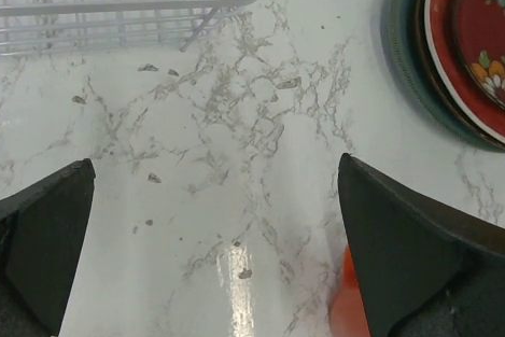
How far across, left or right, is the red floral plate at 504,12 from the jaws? 289 mm right.
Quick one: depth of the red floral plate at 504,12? 420 mm.
